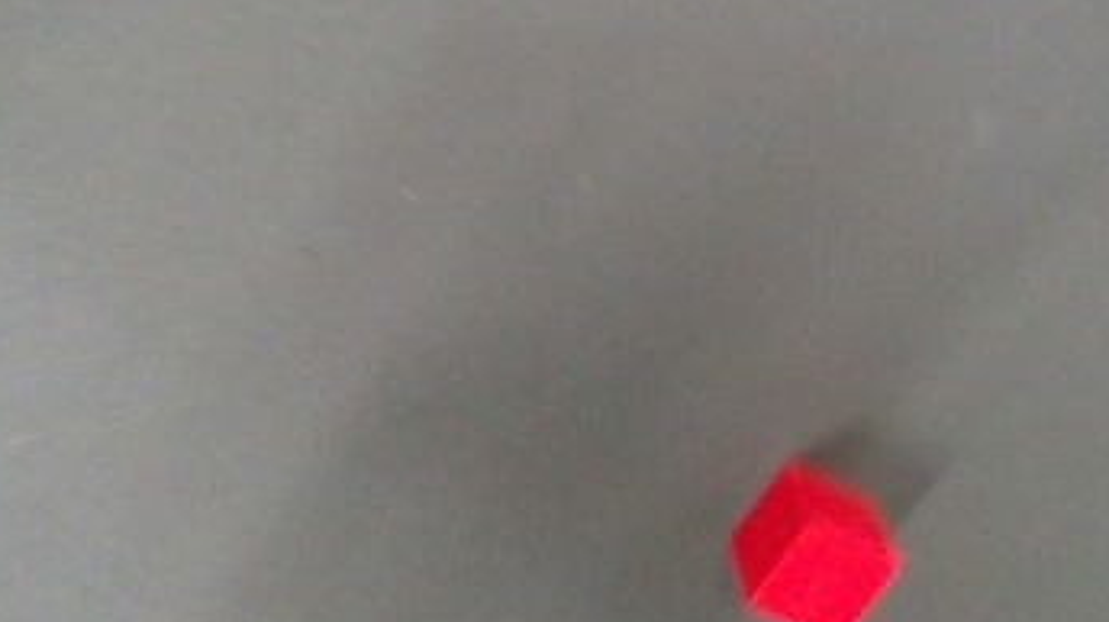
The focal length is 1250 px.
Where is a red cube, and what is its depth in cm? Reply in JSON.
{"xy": [814, 552], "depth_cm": 36.5}
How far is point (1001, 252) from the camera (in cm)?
37.3
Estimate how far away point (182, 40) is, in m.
0.329
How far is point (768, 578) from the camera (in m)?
0.367
